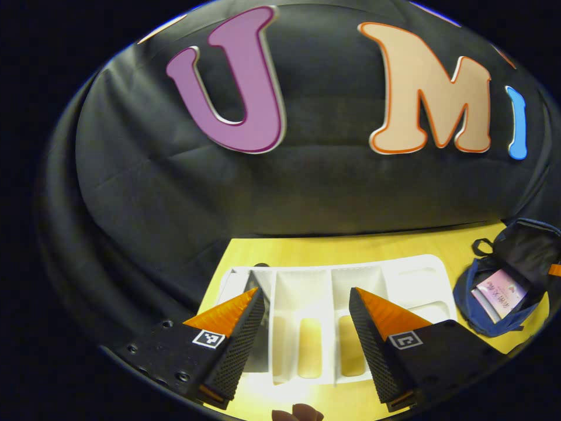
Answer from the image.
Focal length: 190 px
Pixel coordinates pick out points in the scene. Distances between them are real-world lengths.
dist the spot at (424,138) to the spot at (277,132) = 27.1 cm.
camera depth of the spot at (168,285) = 50.6 cm.
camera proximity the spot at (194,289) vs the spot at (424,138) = The spot at (424,138).
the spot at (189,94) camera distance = 26.2 cm.
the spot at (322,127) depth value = 28.3 cm.
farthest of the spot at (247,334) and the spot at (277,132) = The spot at (277,132).
